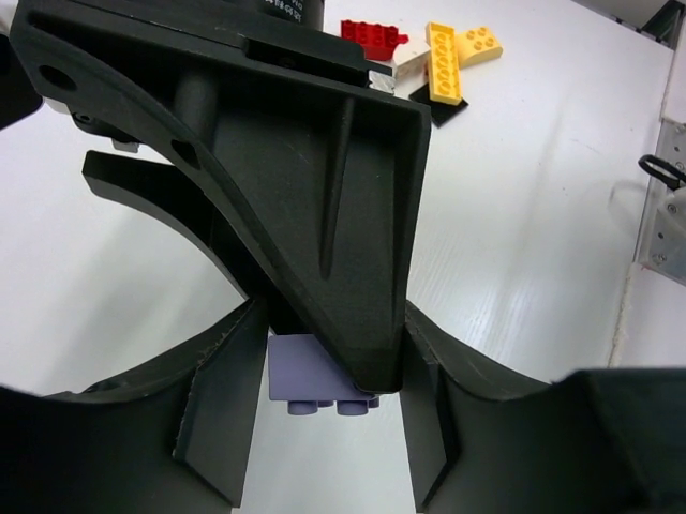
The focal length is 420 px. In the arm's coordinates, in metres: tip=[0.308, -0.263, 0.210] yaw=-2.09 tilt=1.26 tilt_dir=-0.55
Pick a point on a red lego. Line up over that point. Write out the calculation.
Red lego: pixel (379, 40)
Where the gripper would land: (328, 309)
Gap right in the image ≈ 0.062 m
Gap up in the image ≈ 0.338 m
Image right, in the arm's axes = (cos(yaw), sin(yaw)) = (cos(-2.09), sin(-2.09)) = (-0.496, -0.868)
Image up, in the arm's axes = (-sin(yaw), cos(yaw)) = (0.868, -0.496)
Move = gap right × image right + gap up × image up = 0.062 × (-0.496, -0.868) + 0.338 × (0.868, -0.496) = (0.263, -0.221) m
Target = tip + move = (0.308, -0.263) + (0.263, -0.221) = (0.571, -0.484) m
Distance to move = √(0.263² + (-0.221)²) = 0.344 m
Lined up before moving (within 0.02 m)? 0.344 ≥ 0.02, so no
